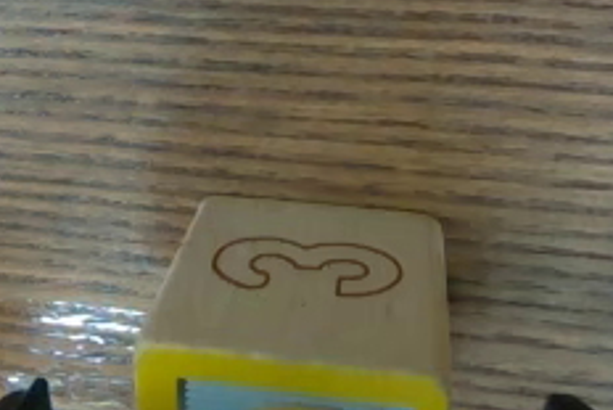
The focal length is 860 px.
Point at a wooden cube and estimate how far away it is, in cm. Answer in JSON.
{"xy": [291, 347], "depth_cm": 8.0}
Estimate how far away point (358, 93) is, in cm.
10.0
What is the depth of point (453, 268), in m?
0.107
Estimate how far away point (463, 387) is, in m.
0.114
